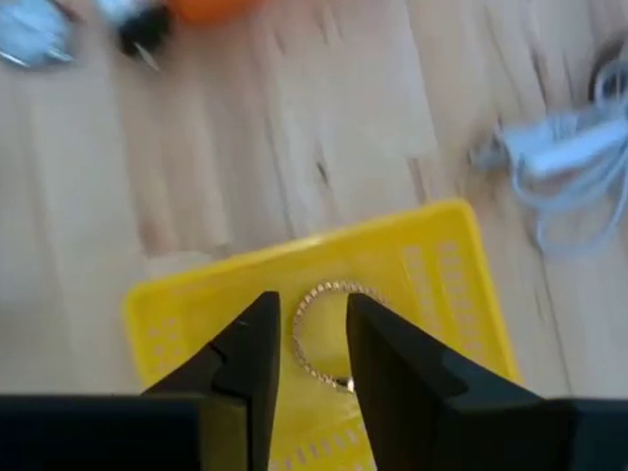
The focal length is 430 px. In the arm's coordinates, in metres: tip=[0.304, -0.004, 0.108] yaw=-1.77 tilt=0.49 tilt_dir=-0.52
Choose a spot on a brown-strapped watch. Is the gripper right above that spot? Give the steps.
Brown-strapped watch: pixel (18, 28)
Going straight down, the gripper lands at: (256, 296)
Offset right in the image ≈ -0.123 m
Offset up in the image ≈ 0.132 m
Image right, in the arm's axes = (cos(yaw), sin(yaw)) = (cos(-1.77), sin(-1.77)) = (-0.198, -0.980)
Image up, in the arm's axes = (-sin(yaw), cos(yaw)) = (0.980, -0.198)
Move = offset right * image right + offset up * image up = -0.123 * (-0.198, -0.980) + 0.132 * (0.980, -0.198) = (0.154, 0.094) m
New position = tip + move = (0.304, -0.004) + (0.154, 0.094) = (0.458, 0.090) m
Distance to move = sqrt(0.154^2 + 0.094^2) = 0.180 m
Lined up (within 0.02 m)? 0.180 >= 0.02, so no
